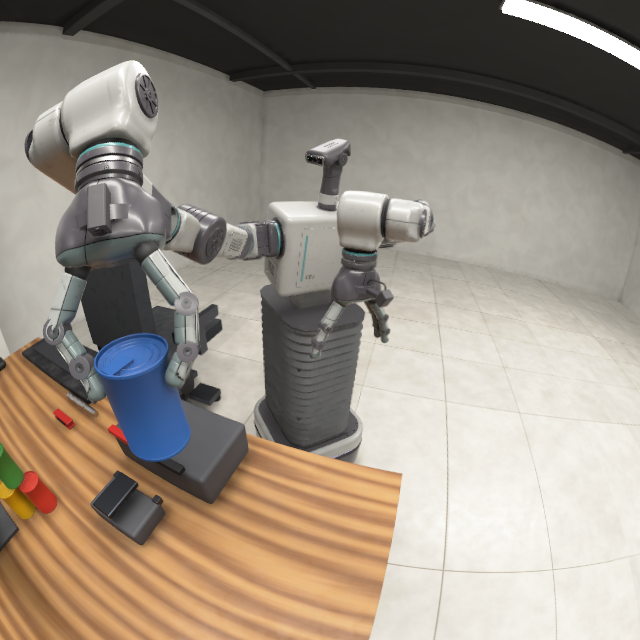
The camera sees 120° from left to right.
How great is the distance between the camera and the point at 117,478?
1.504 ft

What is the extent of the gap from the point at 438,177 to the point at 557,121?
277.9 centimetres

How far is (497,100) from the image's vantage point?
3695 millimetres

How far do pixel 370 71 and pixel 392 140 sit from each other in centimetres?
166.5

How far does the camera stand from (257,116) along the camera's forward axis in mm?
5125

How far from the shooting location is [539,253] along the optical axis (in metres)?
4.872

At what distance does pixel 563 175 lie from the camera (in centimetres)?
405.9

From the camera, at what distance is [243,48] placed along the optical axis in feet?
9.272

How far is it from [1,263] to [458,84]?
6257 millimetres

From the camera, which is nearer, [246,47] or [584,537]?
[584,537]

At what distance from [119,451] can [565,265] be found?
7.048 meters

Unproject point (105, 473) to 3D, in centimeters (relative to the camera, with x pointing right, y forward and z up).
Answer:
(-51.6, 54.3, -36.9)

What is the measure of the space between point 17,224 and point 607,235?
29.568 ft

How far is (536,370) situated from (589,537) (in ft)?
5.492

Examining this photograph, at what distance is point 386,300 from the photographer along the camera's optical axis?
0.453m

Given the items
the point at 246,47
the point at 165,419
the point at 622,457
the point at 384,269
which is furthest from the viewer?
the point at 384,269

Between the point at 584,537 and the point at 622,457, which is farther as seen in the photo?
the point at 622,457

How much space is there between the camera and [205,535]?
468mm

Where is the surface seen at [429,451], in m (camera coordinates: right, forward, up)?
(0.628, 1.565, -0.754)

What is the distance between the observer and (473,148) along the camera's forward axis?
448.8 centimetres

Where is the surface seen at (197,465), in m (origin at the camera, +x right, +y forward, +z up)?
(-0.240, 0.519, -0.285)

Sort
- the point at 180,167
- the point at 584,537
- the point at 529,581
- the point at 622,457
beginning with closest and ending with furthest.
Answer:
the point at 529,581 → the point at 584,537 → the point at 622,457 → the point at 180,167

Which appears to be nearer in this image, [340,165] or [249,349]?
[340,165]
